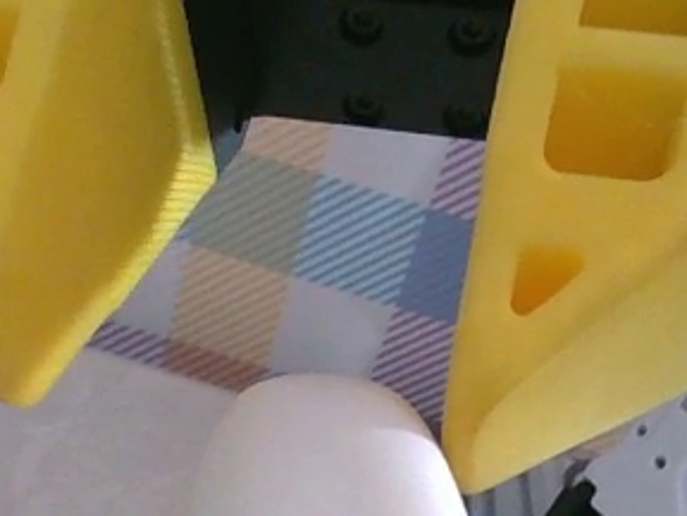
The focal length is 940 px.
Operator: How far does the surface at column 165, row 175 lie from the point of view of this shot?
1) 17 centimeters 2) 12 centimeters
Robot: 2) 12 centimeters
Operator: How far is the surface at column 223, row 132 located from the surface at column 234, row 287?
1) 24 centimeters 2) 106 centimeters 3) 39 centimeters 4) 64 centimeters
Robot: 4) 64 centimeters
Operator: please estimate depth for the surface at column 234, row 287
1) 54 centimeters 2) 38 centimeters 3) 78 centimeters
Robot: 3) 78 centimeters
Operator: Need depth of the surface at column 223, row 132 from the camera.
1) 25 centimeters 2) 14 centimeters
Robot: 2) 14 centimeters
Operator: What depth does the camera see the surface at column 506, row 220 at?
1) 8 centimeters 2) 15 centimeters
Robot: 1) 8 centimeters
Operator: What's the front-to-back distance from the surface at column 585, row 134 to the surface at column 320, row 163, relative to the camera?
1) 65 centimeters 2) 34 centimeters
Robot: 1) 65 centimeters
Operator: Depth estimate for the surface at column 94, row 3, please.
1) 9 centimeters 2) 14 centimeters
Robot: 1) 9 centimeters
